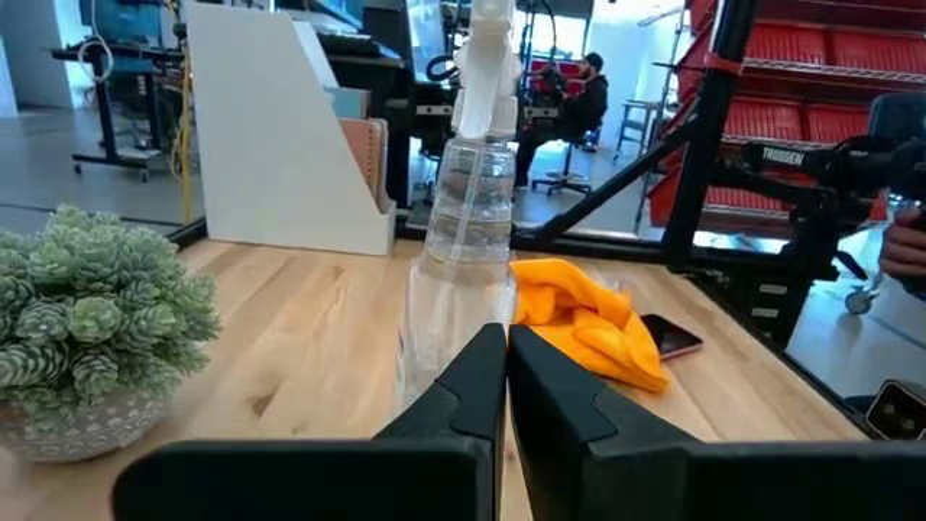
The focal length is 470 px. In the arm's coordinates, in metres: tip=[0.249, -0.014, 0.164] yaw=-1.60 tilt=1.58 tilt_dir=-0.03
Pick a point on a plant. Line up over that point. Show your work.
Plant: at (107, 313)
Going straight down, the gripper lands: below the picture
Error right in the picture ≈ -0.192 m
Error up in the picture ≈ 0.122 m
Picture right, in the arm's axes = (cos(yaw), sin(yaw)) = (cos(-1.60), sin(-1.60)) = (-0.029, -1.000)
Picture up, in the arm's axes = (-sin(yaw), cos(yaw)) = (1.000, -0.029)
Move = error right × picture right + error up × picture up = -0.192 × (-0.029, -1.000) + 0.122 × (1.000, -0.029) = (0.128, 0.188) m
Goal = tip + move = (0.249, -0.014) + (0.128, 0.188) = (0.377, 0.174) m
Length of the move = √(0.128² + 0.188²) = 0.227 m
Lined up to begin with (within 0.02 m)? 0.227 ≥ 0.02, so no
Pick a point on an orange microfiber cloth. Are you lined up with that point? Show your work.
Orange microfiber cloth: at (576, 313)
Going straight down, the gripper lands: below the picture
Error right in the picture ≈ 0.118 m
Error up in the picture ≈ 0.345 m
Picture right, in the arm's axes = (cos(yaw), sin(yaw)) = (cos(-1.60), sin(-1.60)) = (-0.029, -1.000)
Picture up, in the arm's axes = (-sin(yaw), cos(yaw)) = (1.000, -0.029)
Move = error right × picture right + error up × picture up = 0.118 × (-0.029, -1.000) + 0.345 × (1.000, -0.029) = (0.342, -0.128) m
Goal = tip + move = (0.249, -0.014) + (0.342, -0.128) = (0.591, -0.142) m
Length of the move = √(0.342² + (-0.128)²) = 0.365 m
Lined up (within 0.02 m)? 0.365 ≥ 0.02, so no
